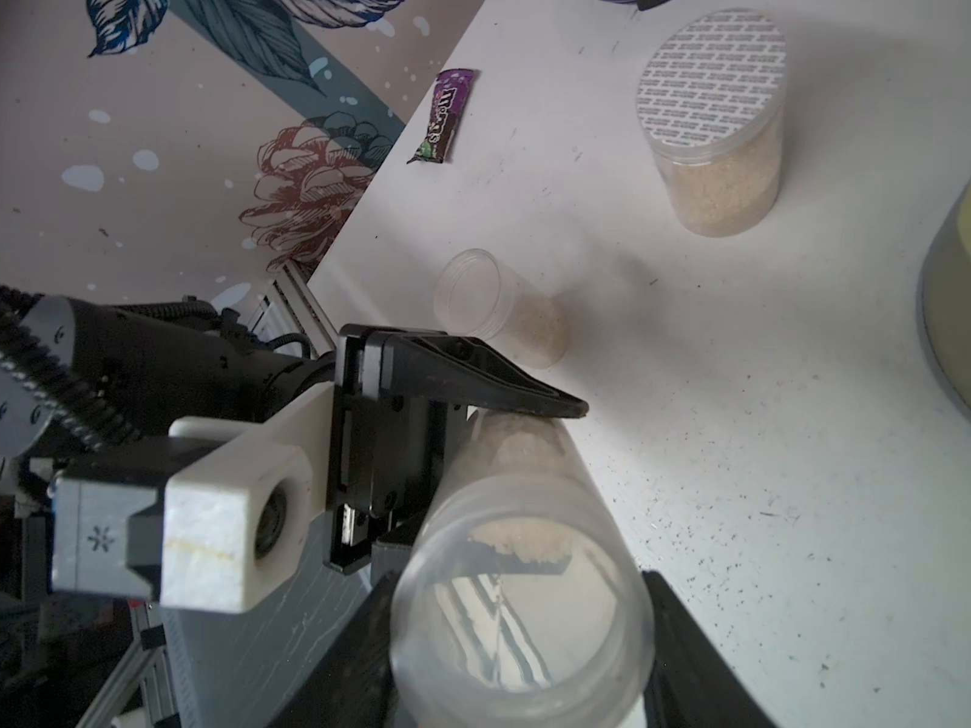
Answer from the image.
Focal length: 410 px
In the wrist camera image, the vertical offset of the wider jar at pixel <713, 77> from the gripper's pointing line is 11.9 centimeters up.
For the fingertips to be even with the wider jar at pixel <713, 77>, the arm must advance 22.3 centimeters.
The wider jar at pixel <713, 77> lies to the gripper's right.
